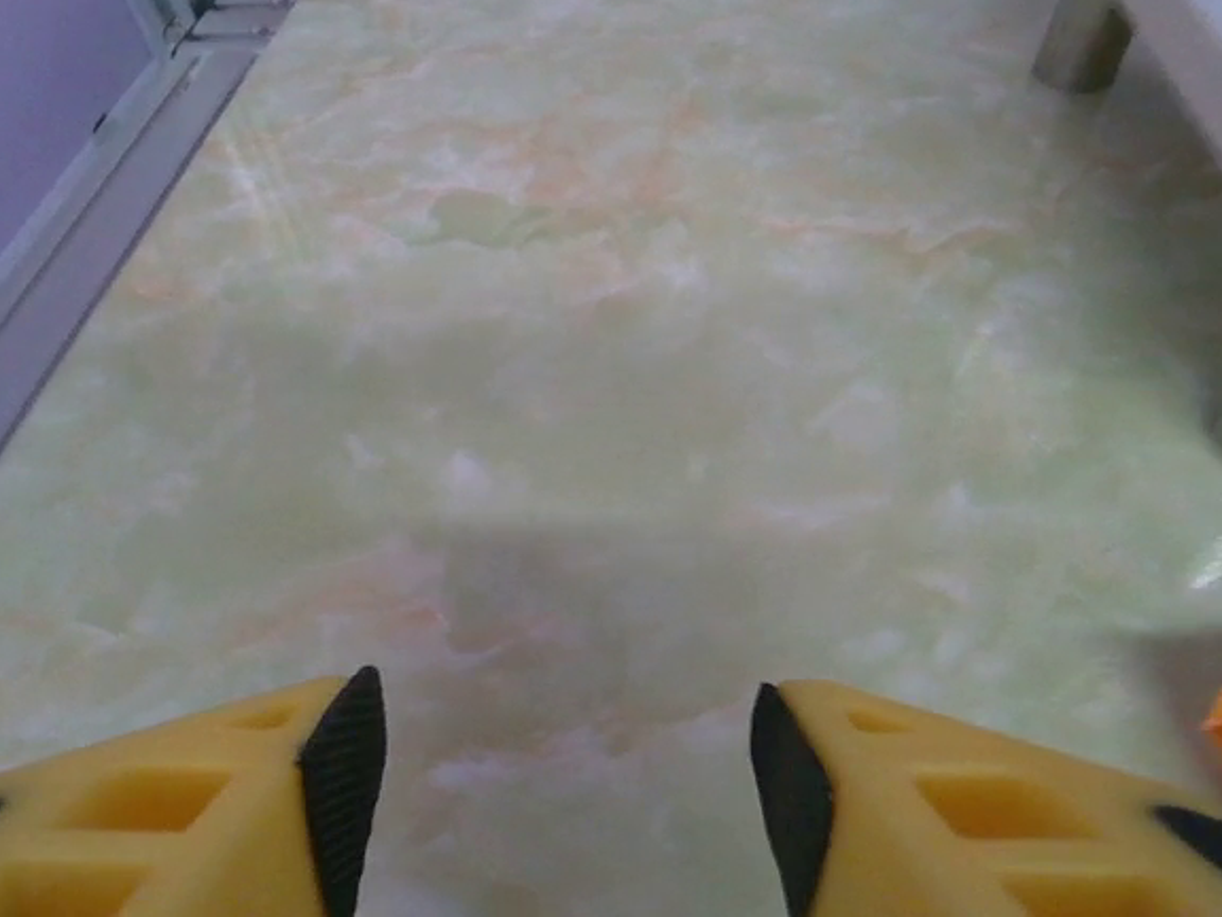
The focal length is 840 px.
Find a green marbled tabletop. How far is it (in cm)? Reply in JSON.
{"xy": [582, 323], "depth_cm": 23.5}
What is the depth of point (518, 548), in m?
0.193
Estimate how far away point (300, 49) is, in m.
0.349
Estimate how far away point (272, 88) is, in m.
0.332
